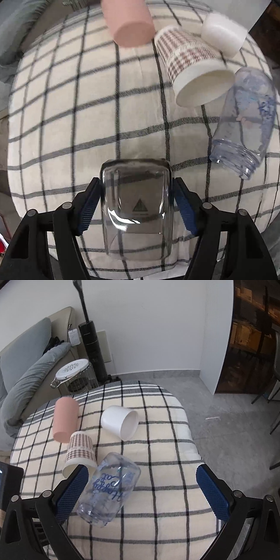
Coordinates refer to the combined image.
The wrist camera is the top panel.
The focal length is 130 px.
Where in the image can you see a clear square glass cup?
[136, 206]

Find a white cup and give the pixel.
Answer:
(222,35)

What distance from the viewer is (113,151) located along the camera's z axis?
0.15m

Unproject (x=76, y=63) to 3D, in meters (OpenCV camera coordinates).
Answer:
(-0.097, -0.121, 0.165)

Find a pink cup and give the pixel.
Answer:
(128, 24)

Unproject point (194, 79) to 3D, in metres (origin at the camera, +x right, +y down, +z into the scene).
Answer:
(0.046, -0.051, 0.096)

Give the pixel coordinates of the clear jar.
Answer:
(246, 131)

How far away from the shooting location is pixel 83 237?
5.49 inches

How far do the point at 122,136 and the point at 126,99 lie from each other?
0.05m

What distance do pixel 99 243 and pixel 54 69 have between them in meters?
0.28

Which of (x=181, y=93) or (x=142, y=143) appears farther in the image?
(x=142, y=143)

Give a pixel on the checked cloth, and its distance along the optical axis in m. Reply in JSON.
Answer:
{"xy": [73, 129], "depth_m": 0.155}

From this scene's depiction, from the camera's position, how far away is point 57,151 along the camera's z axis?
0.502ft

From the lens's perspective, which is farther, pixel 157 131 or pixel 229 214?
pixel 157 131

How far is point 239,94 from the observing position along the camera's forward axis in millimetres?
101

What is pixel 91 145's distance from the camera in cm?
15.2

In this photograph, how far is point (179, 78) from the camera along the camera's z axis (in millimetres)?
107

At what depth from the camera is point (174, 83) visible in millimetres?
116

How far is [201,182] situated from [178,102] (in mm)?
98

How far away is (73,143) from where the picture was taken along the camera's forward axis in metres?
0.15

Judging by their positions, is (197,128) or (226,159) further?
(197,128)

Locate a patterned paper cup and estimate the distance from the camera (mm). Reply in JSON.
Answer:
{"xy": [192, 71], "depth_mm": 94}

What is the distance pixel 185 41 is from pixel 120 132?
12.6 centimetres
